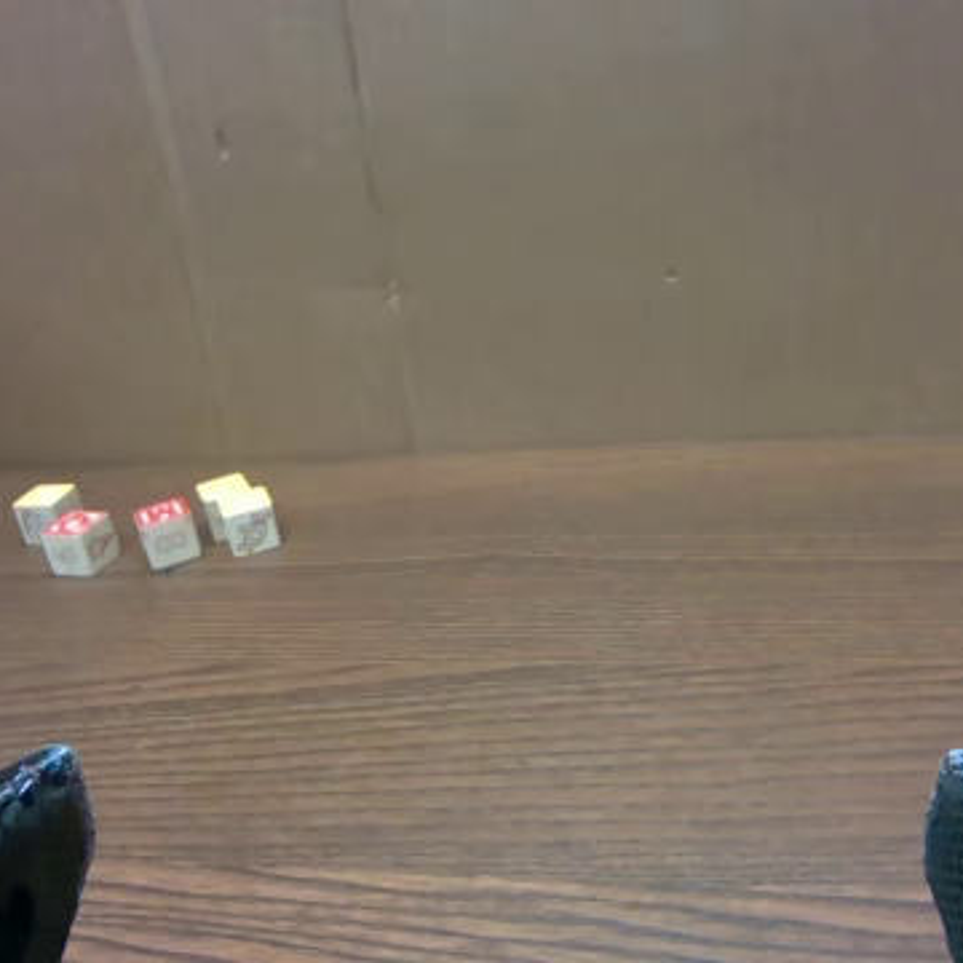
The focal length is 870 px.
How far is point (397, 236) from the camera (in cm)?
58.5
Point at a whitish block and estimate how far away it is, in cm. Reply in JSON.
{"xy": [49, 504], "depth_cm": 55.6}
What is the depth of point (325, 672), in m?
0.42
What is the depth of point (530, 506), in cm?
55.4
